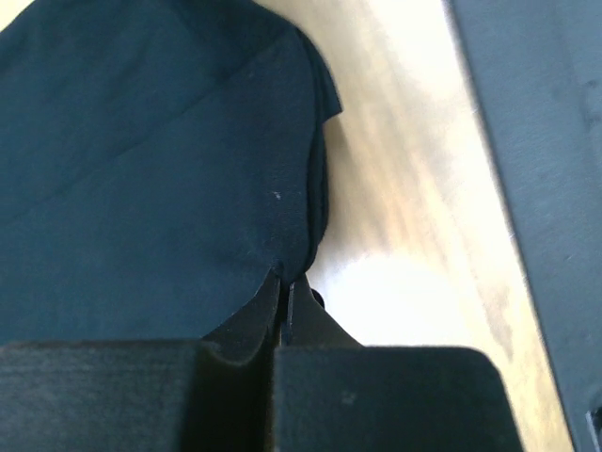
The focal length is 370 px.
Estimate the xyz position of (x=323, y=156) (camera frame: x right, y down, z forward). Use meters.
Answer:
(0.010, -0.038, 0.189)

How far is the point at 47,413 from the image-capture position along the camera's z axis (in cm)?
3.0

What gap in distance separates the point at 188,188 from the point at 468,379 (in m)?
0.201

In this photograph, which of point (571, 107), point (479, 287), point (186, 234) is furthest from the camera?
point (186, 234)

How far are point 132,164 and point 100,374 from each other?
0.210 meters

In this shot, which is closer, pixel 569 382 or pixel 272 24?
pixel 272 24

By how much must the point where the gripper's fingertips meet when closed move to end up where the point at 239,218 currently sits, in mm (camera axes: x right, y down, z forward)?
(-30, -23, 57)

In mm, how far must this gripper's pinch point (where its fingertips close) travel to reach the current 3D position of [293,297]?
40

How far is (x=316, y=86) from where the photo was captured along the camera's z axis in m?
0.180

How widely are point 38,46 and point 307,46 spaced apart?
0.542ft

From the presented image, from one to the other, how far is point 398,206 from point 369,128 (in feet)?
0.142

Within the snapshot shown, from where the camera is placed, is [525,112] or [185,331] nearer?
[525,112]

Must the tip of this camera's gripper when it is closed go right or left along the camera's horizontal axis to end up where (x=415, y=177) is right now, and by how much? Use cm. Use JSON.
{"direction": "right", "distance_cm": 6.3}

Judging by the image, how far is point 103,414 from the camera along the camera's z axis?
0.030 metres

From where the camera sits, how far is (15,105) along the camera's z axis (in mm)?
229

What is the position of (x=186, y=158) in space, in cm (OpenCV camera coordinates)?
(-6.6, -4.1, 20.8)

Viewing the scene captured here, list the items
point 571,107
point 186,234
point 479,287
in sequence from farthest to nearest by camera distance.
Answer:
point 186,234 → point 479,287 → point 571,107

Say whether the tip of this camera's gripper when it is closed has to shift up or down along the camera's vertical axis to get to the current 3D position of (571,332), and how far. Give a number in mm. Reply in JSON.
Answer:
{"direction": "down", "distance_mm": 36}

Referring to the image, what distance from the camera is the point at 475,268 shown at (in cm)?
19.2

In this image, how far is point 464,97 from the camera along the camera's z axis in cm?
17.4

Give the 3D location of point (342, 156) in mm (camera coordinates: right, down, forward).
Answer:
(21, -39, 195)

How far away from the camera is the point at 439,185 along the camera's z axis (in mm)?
186

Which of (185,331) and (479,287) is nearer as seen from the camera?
(479,287)

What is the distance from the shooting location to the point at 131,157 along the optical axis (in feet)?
0.712

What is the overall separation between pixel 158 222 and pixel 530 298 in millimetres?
212

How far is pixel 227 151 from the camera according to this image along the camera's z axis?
201mm

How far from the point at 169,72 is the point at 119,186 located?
0.247ft
